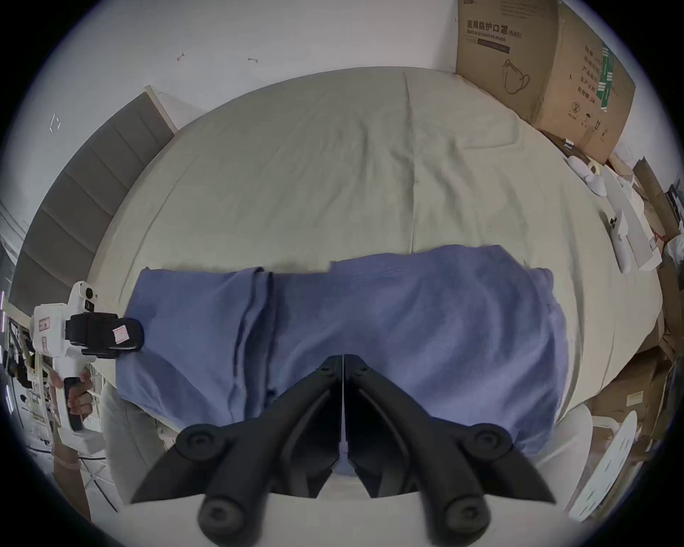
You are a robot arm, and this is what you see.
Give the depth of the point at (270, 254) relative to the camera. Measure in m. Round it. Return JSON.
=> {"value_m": 0.21}
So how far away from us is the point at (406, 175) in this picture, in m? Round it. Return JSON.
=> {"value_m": 0.22}
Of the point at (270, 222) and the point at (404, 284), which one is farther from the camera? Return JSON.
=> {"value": "point at (270, 222)"}
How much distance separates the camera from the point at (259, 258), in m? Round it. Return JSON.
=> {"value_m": 0.21}
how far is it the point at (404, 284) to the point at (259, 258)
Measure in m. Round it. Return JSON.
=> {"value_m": 0.15}
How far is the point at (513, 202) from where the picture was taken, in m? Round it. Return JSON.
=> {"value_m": 0.19}
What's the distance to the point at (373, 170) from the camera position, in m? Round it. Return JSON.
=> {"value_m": 0.24}
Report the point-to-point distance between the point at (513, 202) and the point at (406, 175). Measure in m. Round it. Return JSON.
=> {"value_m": 0.15}
